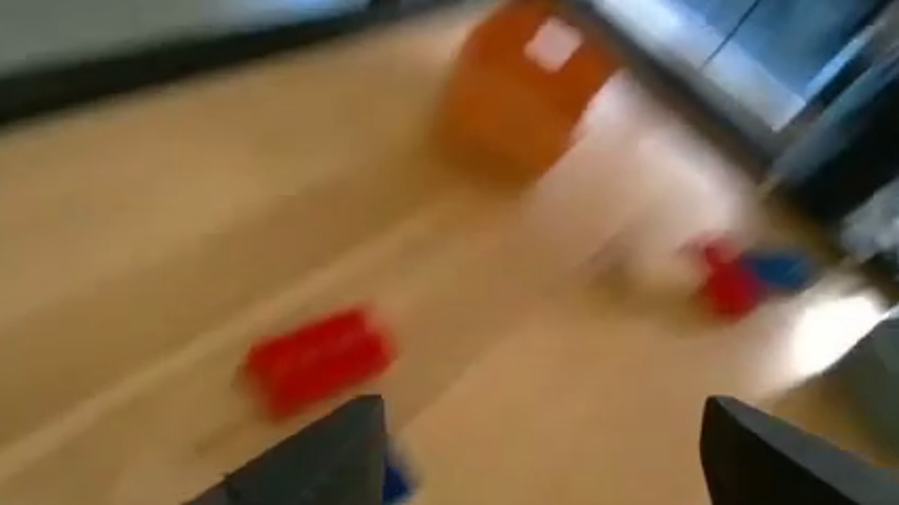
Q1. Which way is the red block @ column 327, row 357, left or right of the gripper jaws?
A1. left

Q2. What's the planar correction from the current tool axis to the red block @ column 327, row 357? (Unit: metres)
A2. left: 0.076 m, down: 0.069 m

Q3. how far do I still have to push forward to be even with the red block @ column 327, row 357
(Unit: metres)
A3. 0.186 m

